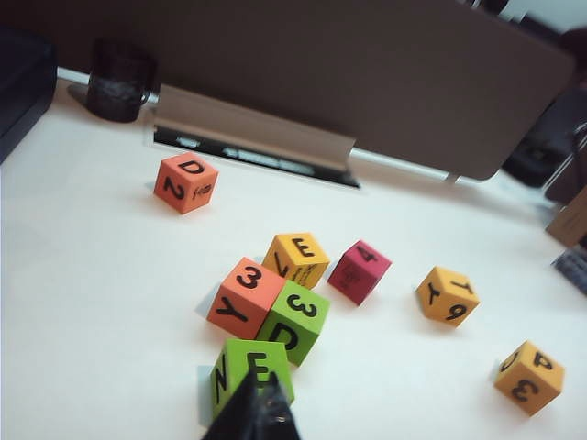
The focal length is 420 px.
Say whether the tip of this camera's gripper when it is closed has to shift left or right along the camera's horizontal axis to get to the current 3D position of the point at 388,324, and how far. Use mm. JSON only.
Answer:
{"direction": "right", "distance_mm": 115}

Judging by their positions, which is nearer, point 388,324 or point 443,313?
point 388,324

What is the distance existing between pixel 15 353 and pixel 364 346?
32.3 centimetres

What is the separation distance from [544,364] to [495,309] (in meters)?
0.15

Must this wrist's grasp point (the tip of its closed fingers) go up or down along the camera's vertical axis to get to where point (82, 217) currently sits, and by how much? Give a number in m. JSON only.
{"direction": "up", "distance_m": 0.042}

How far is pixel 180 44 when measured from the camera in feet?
2.18

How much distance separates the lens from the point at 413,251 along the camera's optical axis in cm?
67.2

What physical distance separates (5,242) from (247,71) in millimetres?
467

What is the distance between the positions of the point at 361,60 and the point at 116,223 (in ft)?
1.68

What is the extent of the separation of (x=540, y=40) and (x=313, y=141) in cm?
47.9

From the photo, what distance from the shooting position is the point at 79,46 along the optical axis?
0.63m

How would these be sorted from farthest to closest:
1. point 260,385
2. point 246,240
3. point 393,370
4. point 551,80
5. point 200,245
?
point 551,80 > point 246,240 > point 200,245 > point 393,370 > point 260,385

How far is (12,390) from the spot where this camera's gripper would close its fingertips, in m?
0.29

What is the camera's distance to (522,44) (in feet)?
2.60

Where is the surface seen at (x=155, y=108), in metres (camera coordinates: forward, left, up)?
(0.711, 0.248, 0.192)

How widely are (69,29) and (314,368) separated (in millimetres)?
592

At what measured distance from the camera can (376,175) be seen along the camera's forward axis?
86.5cm

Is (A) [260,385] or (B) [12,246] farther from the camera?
(B) [12,246]

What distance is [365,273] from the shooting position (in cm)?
49.2

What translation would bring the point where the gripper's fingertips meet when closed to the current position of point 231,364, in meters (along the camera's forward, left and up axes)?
(0.225, 0.044, -0.072)

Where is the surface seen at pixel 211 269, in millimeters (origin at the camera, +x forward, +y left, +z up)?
(464, 100, -53)

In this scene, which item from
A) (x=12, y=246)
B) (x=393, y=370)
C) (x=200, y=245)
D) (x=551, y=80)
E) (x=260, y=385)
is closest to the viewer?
(x=260, y=385)

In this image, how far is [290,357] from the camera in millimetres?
402

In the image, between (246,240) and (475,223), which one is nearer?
(246,240)

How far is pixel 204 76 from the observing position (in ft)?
2.32

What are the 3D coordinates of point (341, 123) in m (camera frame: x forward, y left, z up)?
(0.826, -0.080, 0.194)

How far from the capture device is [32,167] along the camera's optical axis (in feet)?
1.58
